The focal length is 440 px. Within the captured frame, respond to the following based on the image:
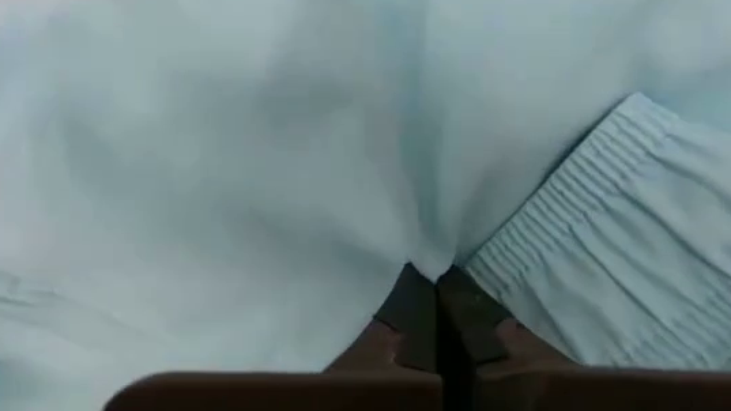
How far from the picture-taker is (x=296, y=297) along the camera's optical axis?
0.117m

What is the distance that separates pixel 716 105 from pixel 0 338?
197mm

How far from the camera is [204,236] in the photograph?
0.116m

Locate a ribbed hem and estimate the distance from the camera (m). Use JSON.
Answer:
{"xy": [590, 169], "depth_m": 0.097}

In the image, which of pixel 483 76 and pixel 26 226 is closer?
pixel 483 76

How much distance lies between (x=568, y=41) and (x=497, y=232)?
0.146 ft

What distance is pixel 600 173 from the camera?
96 millimetres

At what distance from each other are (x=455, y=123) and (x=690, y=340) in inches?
2.81

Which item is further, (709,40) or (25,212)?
(25,212)

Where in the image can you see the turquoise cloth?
(432, 263)

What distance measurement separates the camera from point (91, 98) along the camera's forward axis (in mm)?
111

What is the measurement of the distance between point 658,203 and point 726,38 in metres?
0.036

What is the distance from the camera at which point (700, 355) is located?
0.095 metres

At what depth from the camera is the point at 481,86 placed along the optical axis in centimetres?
9.6

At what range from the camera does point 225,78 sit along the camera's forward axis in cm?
10.3

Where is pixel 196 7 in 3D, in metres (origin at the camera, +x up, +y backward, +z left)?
(0.045, -0.101, 0.038)

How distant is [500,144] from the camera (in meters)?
0.099

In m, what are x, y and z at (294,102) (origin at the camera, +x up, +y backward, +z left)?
(0.024, -0.103, 0.016)
